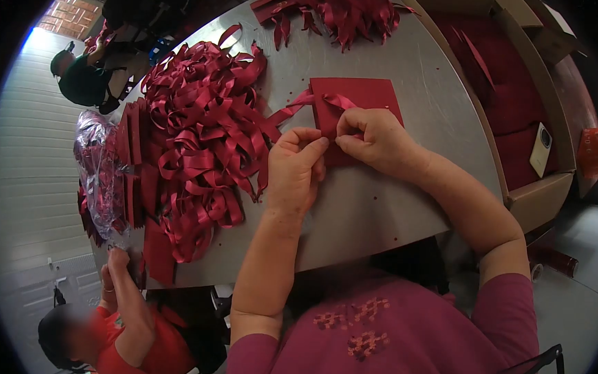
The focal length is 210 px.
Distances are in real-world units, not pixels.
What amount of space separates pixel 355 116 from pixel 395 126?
0.05 m

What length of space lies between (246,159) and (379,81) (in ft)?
0.87

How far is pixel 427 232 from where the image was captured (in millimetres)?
291

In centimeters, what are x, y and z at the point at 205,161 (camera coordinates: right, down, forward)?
(-16.6, -4.9, 35.2)

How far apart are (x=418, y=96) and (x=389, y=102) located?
0.201 ft

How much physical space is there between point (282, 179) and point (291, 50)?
0.29 metres

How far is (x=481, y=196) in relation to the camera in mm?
199

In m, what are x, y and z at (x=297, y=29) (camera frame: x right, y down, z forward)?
(-0.007, -0.341, 0.364)

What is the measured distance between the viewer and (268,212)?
0.27 meters

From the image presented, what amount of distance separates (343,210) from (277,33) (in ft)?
1.27

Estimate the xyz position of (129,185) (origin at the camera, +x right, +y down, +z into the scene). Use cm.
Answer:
(-44.8, -1.7, 42.7)

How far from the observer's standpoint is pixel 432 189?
0.22 m

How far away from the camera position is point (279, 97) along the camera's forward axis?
37.1 centimetres

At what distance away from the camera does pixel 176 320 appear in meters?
0.57

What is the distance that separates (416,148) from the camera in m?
0.22

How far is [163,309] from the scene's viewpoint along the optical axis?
566 millimetres

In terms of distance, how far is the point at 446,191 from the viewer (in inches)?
8.43
